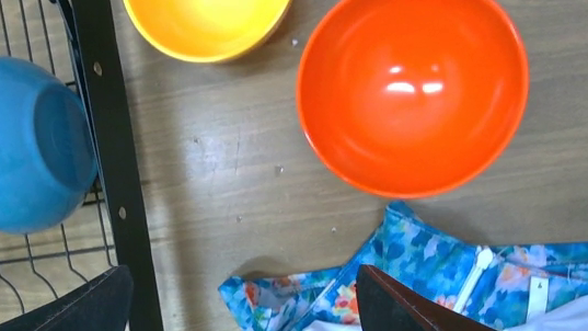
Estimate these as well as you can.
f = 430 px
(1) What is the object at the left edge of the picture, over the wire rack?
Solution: It is a blue bowl.
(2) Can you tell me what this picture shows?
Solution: A gripper is above a wood-look surface with an orange bowl, a yellow bowl and a floral-patterned cloth item, next to a black wire rack with a blue bowl.
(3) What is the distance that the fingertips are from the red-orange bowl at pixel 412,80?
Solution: ~160 millimetres
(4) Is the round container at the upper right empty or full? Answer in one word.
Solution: Empty
